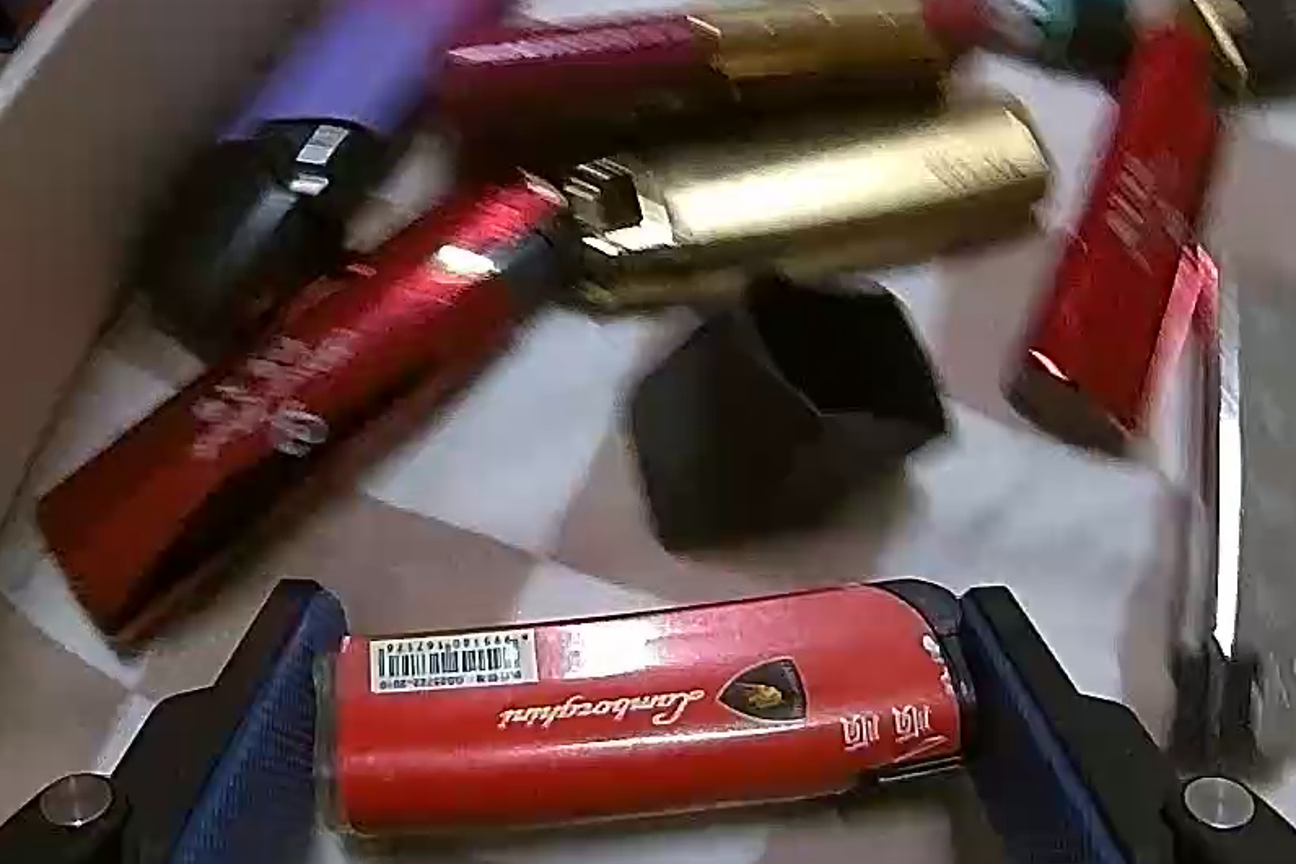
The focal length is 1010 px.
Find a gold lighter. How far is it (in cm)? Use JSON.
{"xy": [800, 209], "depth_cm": 13.6}
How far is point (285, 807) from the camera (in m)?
0.093
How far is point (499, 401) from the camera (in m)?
0.128
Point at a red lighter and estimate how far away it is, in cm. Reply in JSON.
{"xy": [640, 728], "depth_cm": 9.8}
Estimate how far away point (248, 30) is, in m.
0.132
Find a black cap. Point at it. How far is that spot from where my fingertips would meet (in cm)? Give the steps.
Where the fingertips would meet: at (657, 617), depth: about 12.9 cm
Black cap: at (783, 407), depth: about 10.5 cm
Ahead = object depth - fingertip depth = 10.5 - 12.9 = -2.4 cm
Right of the fingertips: about 1.3 cm
Down from the fingertips: about -2.9 cm
Total distance = sqrt(ahead^2 + right^2 + down^2) = sqrt((-2.4)^2 + 1.3^2 + (-2.9)^2) = 4.0 cm
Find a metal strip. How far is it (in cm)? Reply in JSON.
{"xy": [1262, 487], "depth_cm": 12.6}
